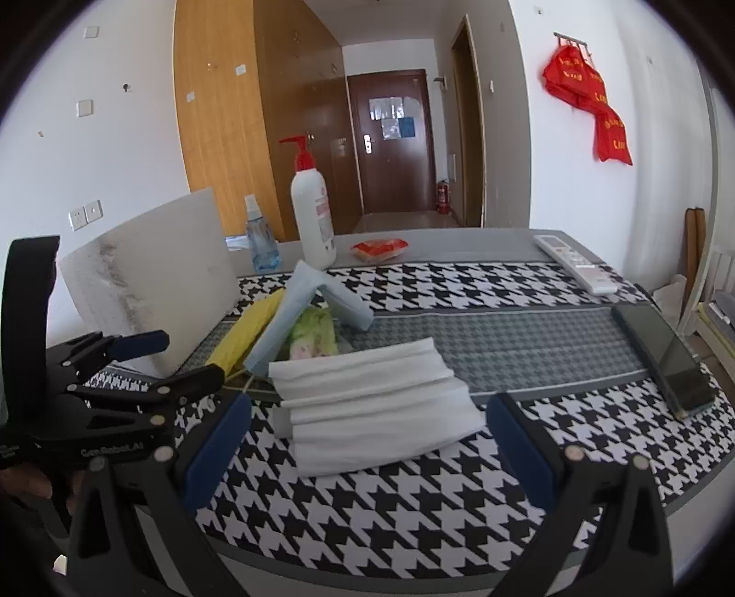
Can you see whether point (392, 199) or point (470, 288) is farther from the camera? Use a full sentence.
From the camera's viewpoint, the farther of point (392, 199) and point (470, 288) is point (392, 199).

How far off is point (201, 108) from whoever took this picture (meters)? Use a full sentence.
The camera sees point (201, 108) at a depth of 1.039 meters.

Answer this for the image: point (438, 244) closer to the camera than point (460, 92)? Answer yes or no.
Yes

